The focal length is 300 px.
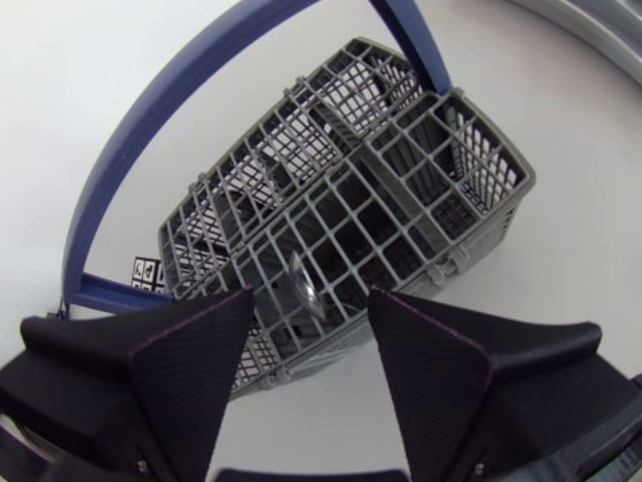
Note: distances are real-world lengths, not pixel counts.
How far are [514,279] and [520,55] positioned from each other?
228 mm

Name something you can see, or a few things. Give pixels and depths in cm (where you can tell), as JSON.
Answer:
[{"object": "small patterned cube", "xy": [143, 272], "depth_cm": 32.4}, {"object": "blue handle", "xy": [133, 135], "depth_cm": 8.4}, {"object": "shiny metal utensil", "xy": [301, 287]}, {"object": "basket", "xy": [431, 162], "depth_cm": 14.2}]

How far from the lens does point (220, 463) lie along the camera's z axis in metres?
0.28

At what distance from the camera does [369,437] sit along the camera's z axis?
0.22 meters

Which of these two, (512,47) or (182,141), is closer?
(512,47)

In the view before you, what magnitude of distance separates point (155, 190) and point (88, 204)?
1.398 ft

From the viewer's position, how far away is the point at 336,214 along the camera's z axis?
0.541 feet

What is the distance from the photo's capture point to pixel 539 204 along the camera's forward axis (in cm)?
19.8

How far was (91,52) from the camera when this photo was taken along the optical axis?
33.8cm

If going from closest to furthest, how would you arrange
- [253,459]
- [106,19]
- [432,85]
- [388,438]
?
[432,85] → [388,438] → [253,459] → [106,19]

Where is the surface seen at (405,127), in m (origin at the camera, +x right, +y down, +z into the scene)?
(0.043, -0.056, 0.141)

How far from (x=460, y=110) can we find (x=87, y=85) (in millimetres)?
593

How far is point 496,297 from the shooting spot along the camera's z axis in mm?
203

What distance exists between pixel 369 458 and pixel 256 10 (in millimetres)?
305

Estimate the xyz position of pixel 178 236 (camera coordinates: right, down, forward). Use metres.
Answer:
(-0.102, -0.002, 0.202)

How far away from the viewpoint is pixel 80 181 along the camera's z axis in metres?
0.49

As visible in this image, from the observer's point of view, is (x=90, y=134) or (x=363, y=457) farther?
(x=90, y=134)

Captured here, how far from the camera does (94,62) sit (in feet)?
1.16
